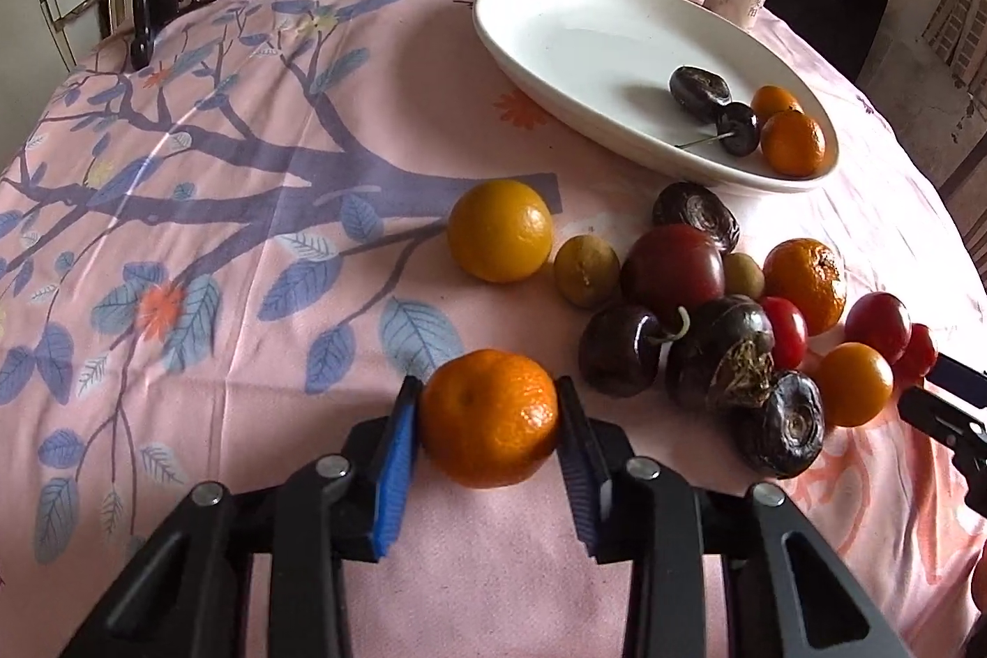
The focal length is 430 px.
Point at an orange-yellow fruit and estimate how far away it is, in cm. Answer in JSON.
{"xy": [487, 406], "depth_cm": 9.9}
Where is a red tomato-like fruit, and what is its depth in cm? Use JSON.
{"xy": [789, 327], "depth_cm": 13.1}
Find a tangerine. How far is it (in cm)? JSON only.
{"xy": [805, 273], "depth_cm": 14.0}
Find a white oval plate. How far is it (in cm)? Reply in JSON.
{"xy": [596, 47], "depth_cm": 26.2}
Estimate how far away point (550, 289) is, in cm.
15.9
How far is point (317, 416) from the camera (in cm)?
12.4
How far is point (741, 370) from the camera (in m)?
0.110
